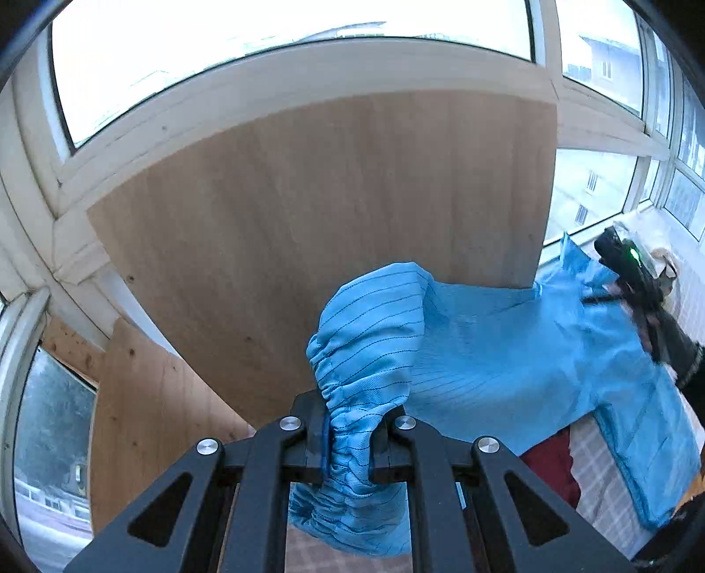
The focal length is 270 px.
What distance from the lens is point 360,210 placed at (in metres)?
0.258

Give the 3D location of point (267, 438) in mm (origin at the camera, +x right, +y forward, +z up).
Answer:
(-24, 68, -41)

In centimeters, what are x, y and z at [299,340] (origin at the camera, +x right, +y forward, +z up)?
(-6.4, 33.6, -5.4)

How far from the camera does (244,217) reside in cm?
22.5

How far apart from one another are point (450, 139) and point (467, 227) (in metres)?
0.117

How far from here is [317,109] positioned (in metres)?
0.186

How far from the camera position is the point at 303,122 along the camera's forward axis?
0.623 feet

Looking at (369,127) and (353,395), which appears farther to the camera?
(369,127)

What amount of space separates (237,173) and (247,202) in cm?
2.8

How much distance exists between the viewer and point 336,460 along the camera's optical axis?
79mm

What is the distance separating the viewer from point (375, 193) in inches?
9.91

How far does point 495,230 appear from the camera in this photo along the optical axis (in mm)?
326

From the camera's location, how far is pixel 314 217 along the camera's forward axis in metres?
0.248

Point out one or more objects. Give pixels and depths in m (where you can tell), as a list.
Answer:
- tall wooden board (331, 212): 0.250 m
- bright blue striped garment (485, 353)
- dark red cloth (553, 467)
- checked tablecloth (604, 485)

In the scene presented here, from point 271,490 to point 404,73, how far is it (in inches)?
11.42

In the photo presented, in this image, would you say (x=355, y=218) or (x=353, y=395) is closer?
(x=353, y=395)

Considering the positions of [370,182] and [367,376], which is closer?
[367,376]

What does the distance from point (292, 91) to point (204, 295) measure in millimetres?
216
